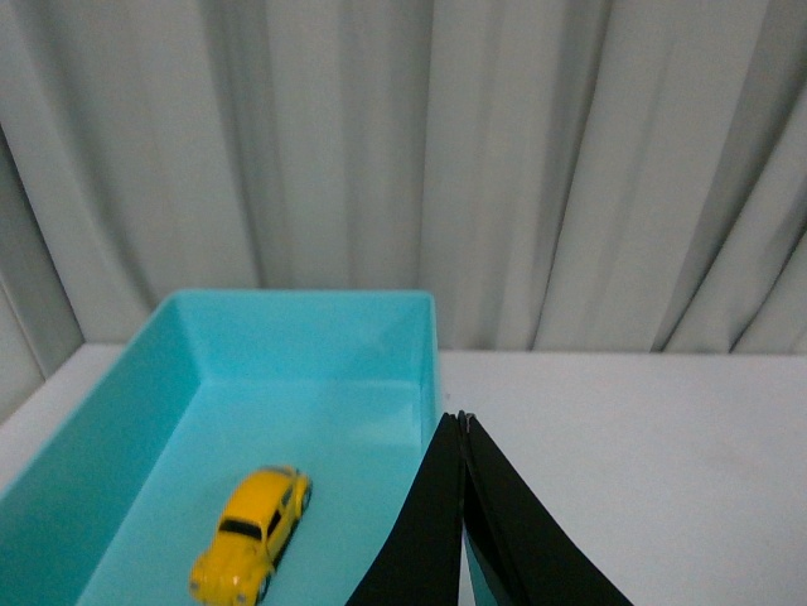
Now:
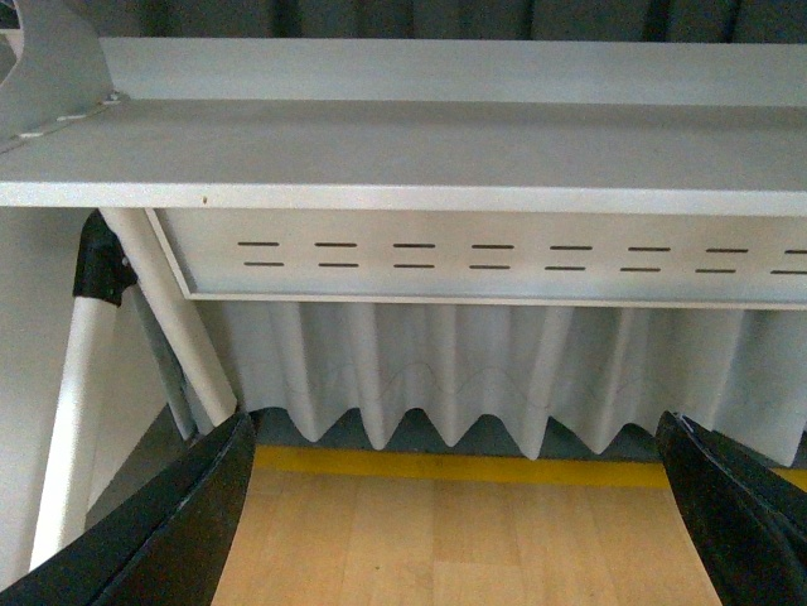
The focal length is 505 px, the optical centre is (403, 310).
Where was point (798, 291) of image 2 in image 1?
out of view
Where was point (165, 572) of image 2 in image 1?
on the gripper
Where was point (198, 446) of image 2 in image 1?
on the gripper
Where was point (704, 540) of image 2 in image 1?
on the gripper
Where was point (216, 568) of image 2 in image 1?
on the gripper
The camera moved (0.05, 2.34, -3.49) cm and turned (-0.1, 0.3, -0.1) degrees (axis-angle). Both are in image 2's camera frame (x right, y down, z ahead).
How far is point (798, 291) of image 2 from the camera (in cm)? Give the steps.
Match in image 1: out of view, so can't triangulate
Depth ≈ 56.4 cm
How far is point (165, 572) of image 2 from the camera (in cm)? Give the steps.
Match in image 1: it moves with the camera, so can't triangulate
Depth ≈ 7.0 cm
